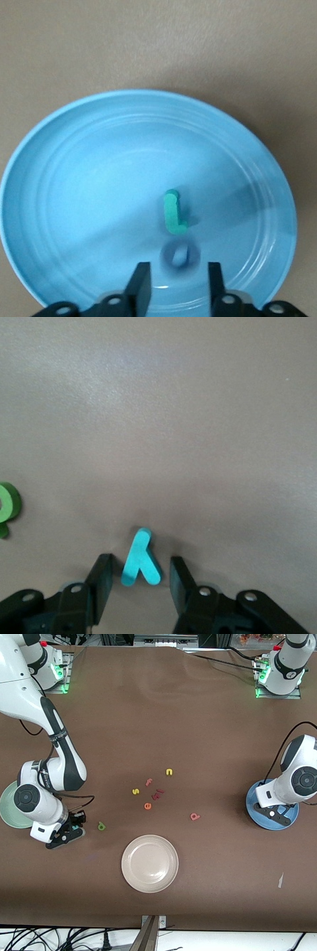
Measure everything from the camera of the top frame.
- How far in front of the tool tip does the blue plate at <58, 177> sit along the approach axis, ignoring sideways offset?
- 0.03 metres.
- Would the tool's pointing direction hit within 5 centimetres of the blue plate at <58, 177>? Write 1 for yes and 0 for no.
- 0
